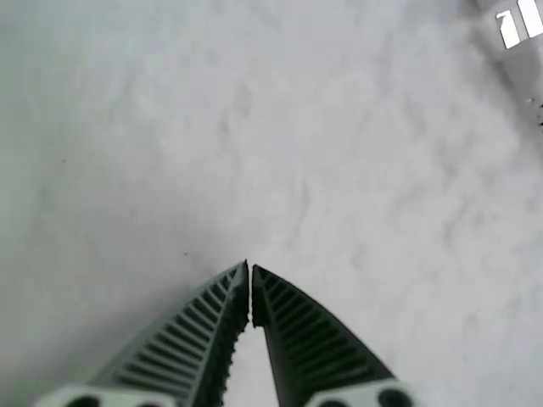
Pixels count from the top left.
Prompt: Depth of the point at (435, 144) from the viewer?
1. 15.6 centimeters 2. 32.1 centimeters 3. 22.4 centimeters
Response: 1.

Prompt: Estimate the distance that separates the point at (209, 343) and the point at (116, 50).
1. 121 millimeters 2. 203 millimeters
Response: 1.

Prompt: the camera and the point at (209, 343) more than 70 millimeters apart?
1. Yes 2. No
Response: 1.

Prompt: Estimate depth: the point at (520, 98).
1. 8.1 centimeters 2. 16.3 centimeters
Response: 2.

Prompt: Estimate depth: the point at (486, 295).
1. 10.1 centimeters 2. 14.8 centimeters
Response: 2.

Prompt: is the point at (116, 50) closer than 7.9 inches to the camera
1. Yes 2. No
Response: 1.

